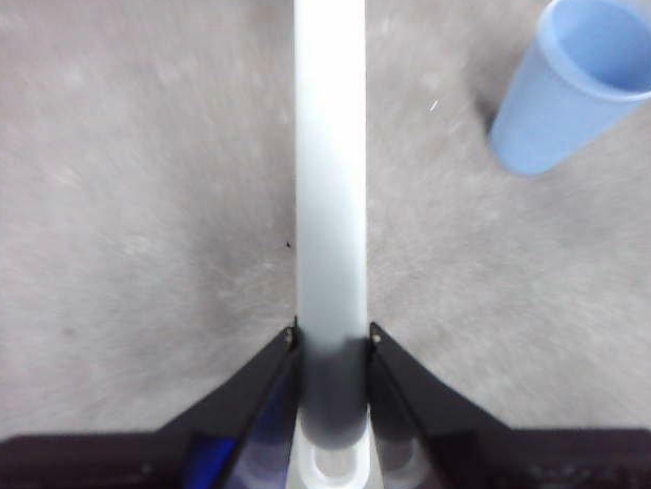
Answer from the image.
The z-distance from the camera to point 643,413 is 30.7 cm.
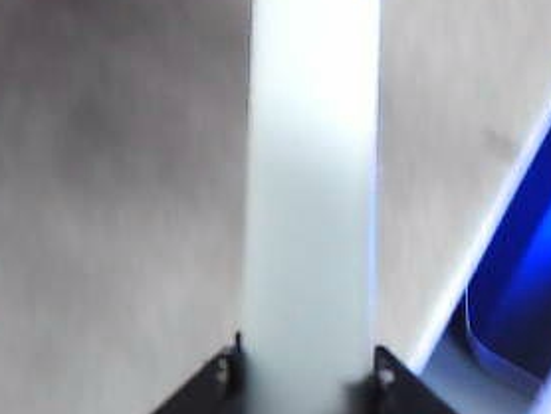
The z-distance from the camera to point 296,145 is 11.6 cm.
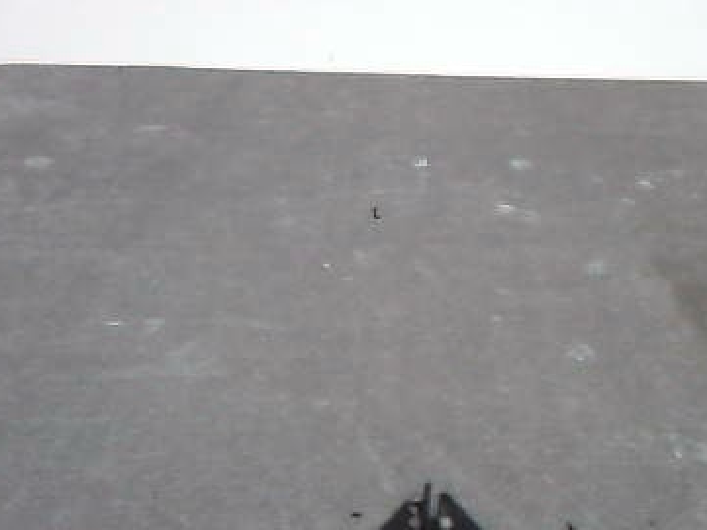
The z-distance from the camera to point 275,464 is 32.0 cm.
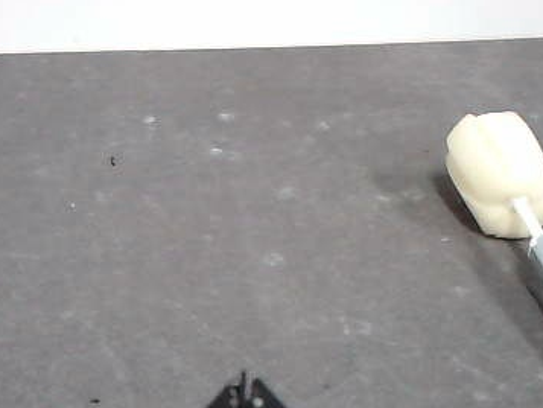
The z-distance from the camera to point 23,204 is 43.8 cm.
